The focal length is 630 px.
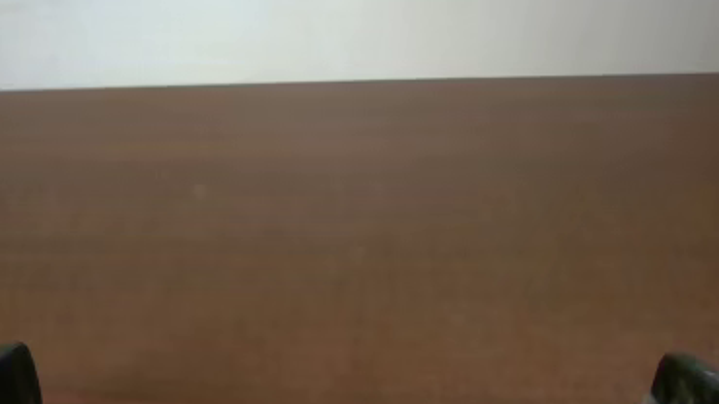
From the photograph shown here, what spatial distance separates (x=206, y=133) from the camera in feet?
1.798

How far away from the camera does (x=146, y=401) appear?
1.018 feet

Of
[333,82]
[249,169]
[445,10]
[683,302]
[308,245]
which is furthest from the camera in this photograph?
[333,82]

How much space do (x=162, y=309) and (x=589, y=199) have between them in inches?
11.30

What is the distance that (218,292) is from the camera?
374mm

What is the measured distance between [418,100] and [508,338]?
0.298 m

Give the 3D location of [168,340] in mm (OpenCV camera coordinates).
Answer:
(-103, 74, 343)

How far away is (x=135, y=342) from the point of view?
13.55 inches

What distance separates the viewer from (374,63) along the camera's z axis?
61.4cm

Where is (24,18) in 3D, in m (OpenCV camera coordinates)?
(-0.334, -0.183, 0.608)

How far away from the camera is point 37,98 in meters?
0.629

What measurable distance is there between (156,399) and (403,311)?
0.443 ft

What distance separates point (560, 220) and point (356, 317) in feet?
0.516

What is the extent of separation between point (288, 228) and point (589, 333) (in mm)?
197

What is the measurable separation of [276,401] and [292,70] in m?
0.389

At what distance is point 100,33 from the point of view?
0.613 metres

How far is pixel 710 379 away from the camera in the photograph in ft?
0.274

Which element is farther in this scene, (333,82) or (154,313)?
(333,82)

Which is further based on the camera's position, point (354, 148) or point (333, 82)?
point (333, 82)

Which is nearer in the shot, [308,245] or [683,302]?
[683,302]

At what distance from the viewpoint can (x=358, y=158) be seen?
499 millimetres

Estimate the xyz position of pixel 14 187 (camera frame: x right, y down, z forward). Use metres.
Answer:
(-0.270, -0.012, 0.488)

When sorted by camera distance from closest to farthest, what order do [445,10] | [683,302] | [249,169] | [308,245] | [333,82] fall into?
[683,302], [308,245], [249,169], [445,10], [333,82]
